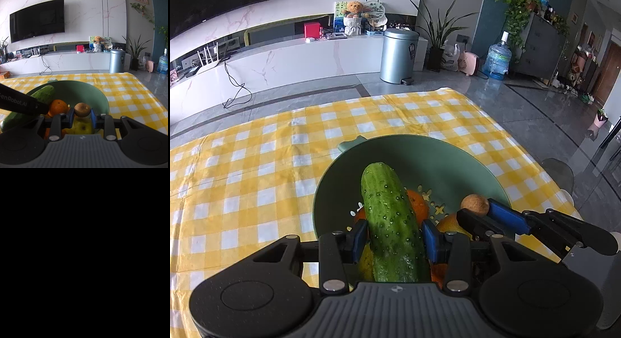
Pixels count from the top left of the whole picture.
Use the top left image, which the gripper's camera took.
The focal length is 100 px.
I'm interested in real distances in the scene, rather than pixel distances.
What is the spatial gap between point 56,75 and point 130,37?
1.885 meters

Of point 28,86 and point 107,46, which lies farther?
point 107,46

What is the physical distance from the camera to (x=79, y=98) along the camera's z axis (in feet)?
0.893

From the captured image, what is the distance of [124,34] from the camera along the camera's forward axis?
167.1 cm

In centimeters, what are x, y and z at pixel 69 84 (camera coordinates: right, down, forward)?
(-4.1, 0.0, 27.0)

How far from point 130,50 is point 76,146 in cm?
216.0

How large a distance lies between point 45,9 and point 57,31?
0.533 meters

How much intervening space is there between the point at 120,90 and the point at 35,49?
6.020 ft

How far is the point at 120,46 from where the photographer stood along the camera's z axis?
1.794 metres

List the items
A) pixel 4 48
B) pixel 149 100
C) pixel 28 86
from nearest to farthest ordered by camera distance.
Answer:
pixel 149 100 < pixel 28 86 < pixel 4 48

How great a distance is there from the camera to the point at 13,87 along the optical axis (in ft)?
1.322

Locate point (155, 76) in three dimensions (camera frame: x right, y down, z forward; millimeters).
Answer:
(1452, -170, 1559)

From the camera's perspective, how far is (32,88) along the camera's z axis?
0.398 meters

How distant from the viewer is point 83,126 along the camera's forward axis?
0.155 metres

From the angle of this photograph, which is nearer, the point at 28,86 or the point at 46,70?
the point at 28,86

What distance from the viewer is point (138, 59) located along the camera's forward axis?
5.672 ft

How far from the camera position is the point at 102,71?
1.700 m
